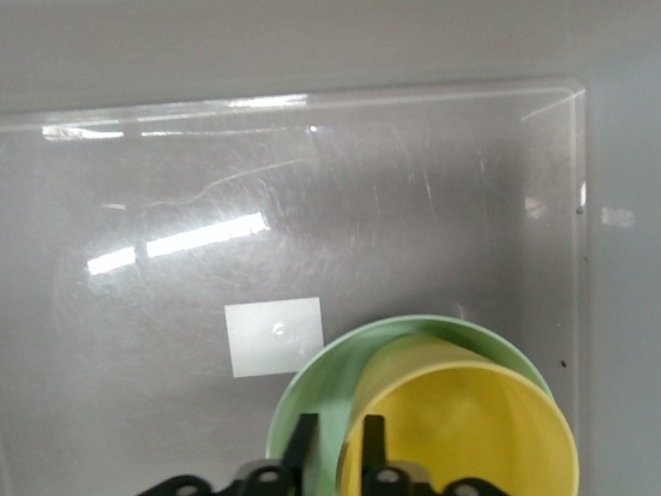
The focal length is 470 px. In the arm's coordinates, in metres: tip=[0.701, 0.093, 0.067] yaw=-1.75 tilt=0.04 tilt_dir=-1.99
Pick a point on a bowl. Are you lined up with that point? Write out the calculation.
Bowl: at (318, 388)
Going straight down, the gripper lands at: (339, 460)
Error right in the image ≈ -0.010 m
Error up in the image ≈ 0.012 m
Image right, in the arm's axes = (cos(yaw), sin(yaw)) = (cos(-1.75), sin(-1.75)) = (-0.178, -0.984)
Image up, in the arm's axes = (-sin(yaw), cos(yaw)) = (0.984, -0.178)
Move = error right × image right + error up × image up = -0.010 × (-0.178, -0.984) + 0.012 × (0.984, -0.178) = (0.014, 0.008) m
Goal = tip + move = (0.701, 0.093) + (0.014, 0.008) = (0.715, 0.101) m
Distance to move = √(0.014² + 0.008²) = 0.016 m
Lined up (within 0.02 m)? 0.016 < 0.02, so yes
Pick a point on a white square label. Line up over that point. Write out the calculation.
White square label: at (274, 336)
Going straight down, the gripper lands at: (339, 460)
Error right in the image ≈ -0.032 m
Error up in the image ≈ 0.032 m
Image right, in the arm's axes = (cos(yaw), sin(yaw)) = (cos(-1.75), sin(-1.75)) = (-0.178, -0.984)
Image up, in the arm's axes = (-sin(yaw), cos(yaw)) = (0.984, -0.178)
Move = error right × image right + error up × image up = -0.032 × (-0.178, -0.984) + 0.032 × (0.984, -0.178) = (0.037, 0.026) m
Goal = tip + move = (0.701, 0.093) + (0.037, 0.026) = (0.738, 0.119) m
Distance to move = √(0.037² + 0.026²) = 0.045 m
Lined up before the move (within 0.02 m)? 0.045 ≥ 0.02, so no
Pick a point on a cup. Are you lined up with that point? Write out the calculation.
Cup: at (474, 437)
Going straight down, the gripper lands at: (339, 460)
Error right in the image ≈ 0.060 m
Error up in the image ≈ -0.013 m, ignoring height (the point only appears above the landing spot because of the viewpoint)
Image right, in the arm's axes = (cos(yaw), sin(yaw)) = (cos(-1.75), sin(-1.75)) = (-0.178, -0.984)
Image up, in the arm's axes = (-sin(yaw), cos(yaw)) = (0.984, -0.178)
Move = error right × image right + error up × image up = 0.060 × (-0.178, -0.984) + (-0.013) × (0.984, -0.178) = (-0.023, -0.057) m
Goal = tip + move = (0.701, 0.093) + (-0.023, -0.057) = (0.678, 0.036) m
Distance to move = √((-0.023)² + (-0.057)²) = 0.061 m
Lined up (within 0.02 m)? 0.061 ≥ 0.02, so no
